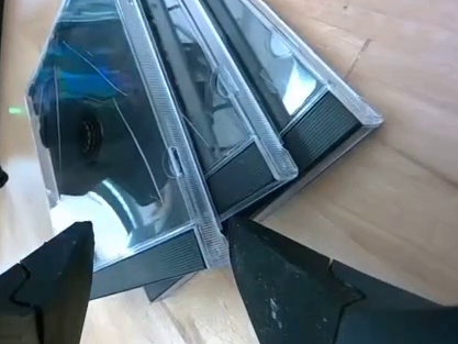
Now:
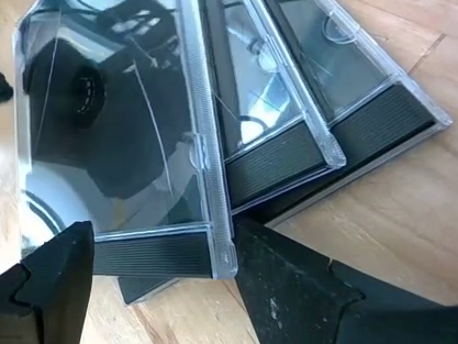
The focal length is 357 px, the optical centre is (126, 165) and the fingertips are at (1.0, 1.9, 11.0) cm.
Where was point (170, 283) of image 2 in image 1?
[185, 279]
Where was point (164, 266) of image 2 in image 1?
[171, 265]
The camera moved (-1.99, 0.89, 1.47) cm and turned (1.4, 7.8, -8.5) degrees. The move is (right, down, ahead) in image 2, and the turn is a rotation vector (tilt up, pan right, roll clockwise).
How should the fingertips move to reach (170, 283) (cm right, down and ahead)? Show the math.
Match in image 1: (185, 279)
Lens distortion: small
Corrected for the turn = (185, 279) rotated by (-1.4, -7.8, 8.5) degrees = (118, 291)
Disparity in x = 118 − 170 = -52 px
Pixels from centre = 118 − 126 = -8 px
Depth = (focal length × move right − pixels from centre × move ahead) / disparity = (357 × (-1.99) − (-8) × 1.47) / (-52) = (-710.43 − (-11.76)) / (-52) = -698.67 / (-52) = 13.4 cm
Right of the camera = (x − centre x) × depth / focal length = (170 − 126) × 13.4 / 357 = 1.7 cm
Down from the camera = (y − centre y) × depth / focal length = (283 − 165) × 13.4 / 357 = 4.4 cm
From the fingertips = (right, down, depth) − fingertips = (1.7, 4.4, 13.4) − (1.0, 1.9, 11.0) = (0.7, 2.5, 2.4) cm
Is that point where the fingertips would close? no
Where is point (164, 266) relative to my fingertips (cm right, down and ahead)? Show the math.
Match in image 1: (171, 265)
Lens distortion: small
Corrected for the turn = (171, 265) rotated by (-1.4, -7.8, 8.5) degrees = (107, 276)
Disparity in x = 107 − 164 = -57 px
Pixels from centre = 107 − 126 = -19 px
Depth = (focal length × move right − pixels from centre × move ahead) / disparity = (357 × (-1.99) − (-19) × 1.47) / (-57) = (-710.43 − (-27.93)) / (-57) = -682.5 / (-57) = 12.0 cm
Right of the camera = (x − centre x) × depth / focal length = (164 − 126) × 12.0 / 357 = 1.3 cm
Down from the camera = (y − centre y) × depth / focal length = (266 − 165) × 12.0 / 357 = 3.4 cm
From the fingertips = (right, down, depth) − fingertips = (1.3, 3.4, 12.0) − (1.0, 1.9, 11.0) = (0.3, 1.5, 1.0) cm
Is that point where the fingertips would close? maybe
